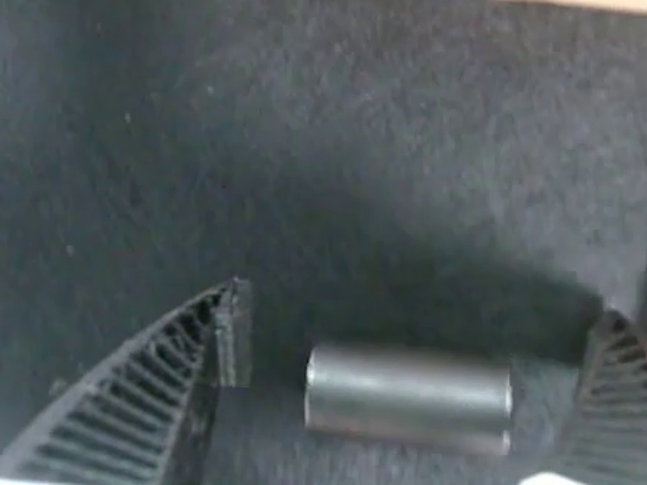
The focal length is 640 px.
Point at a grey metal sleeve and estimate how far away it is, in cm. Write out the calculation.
Location: (403, 395)
Edge pixels: (403, 439), (416, 350)
Apparent span = √((416 - 403)² + (439 - 350)²) = 90 px
Physical span ≈ 1.8 cm
Distance from the camera = focal length · physical span / apparent span = 640 · 1.8 / 90 = 12.8 cm
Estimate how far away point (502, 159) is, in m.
0.139
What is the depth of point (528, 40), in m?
0.139
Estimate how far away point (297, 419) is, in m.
0.145
